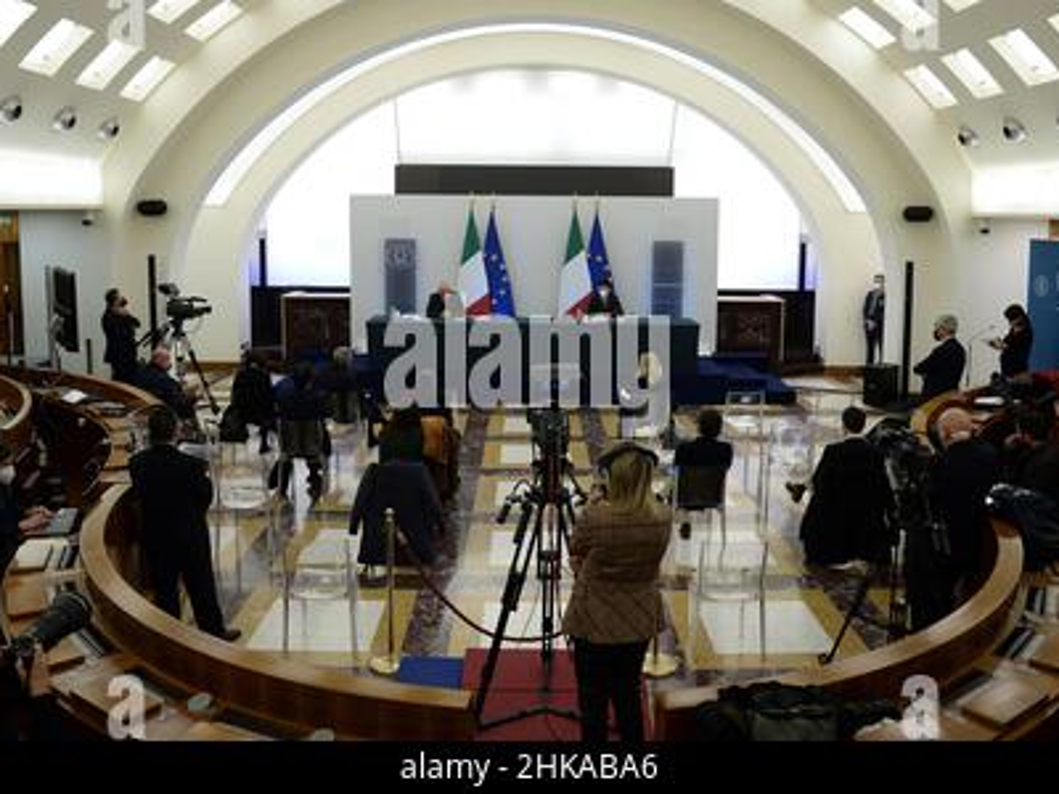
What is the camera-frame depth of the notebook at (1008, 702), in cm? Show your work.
Edge pixels: (973, 719), (1034, 682)
True size across the view ≈ 24.7 cm
Size in pixels = √((1034 - 973)² + (719 - 682)²) = 71 px
Focal length ≈ 1220 px
Depth = focal length · true size / size in pixels = 1220 · 24.7 / 71 = 424.4 cm
